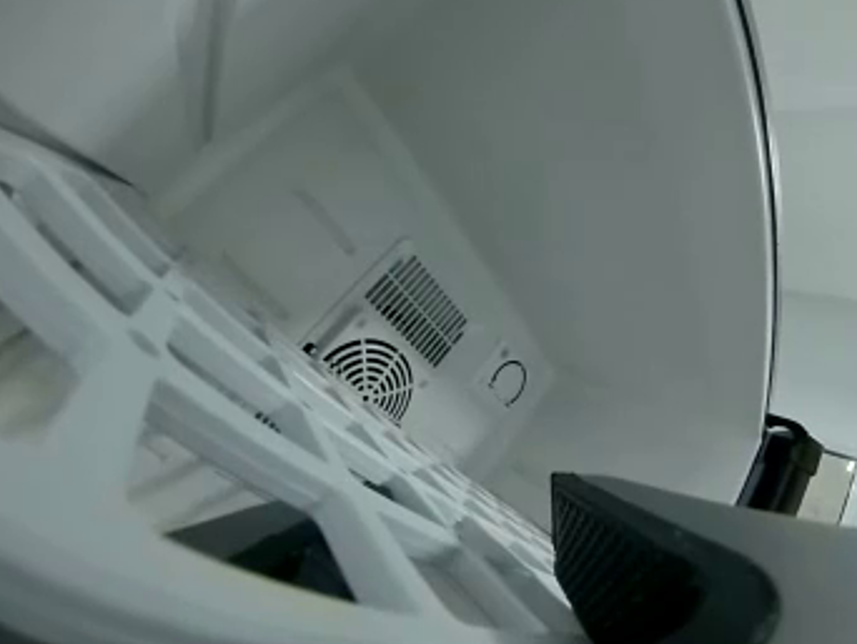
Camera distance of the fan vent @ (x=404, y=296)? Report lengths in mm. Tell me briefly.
From the viewpoint of this photo, the fan vent @ (x=404, y=296) is 264 mm away.
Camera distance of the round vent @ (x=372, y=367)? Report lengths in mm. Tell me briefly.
From the viewpoint of this photo, the round vent @ (x=372, y=367) is 251 mm away.
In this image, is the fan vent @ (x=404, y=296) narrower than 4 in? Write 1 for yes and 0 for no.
1
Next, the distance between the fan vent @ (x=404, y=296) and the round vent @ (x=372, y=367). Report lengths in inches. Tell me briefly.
The distance from the fan vent @ (x=404, y=296) to the round vent @ (x=372, y=367) is 2.1 in.
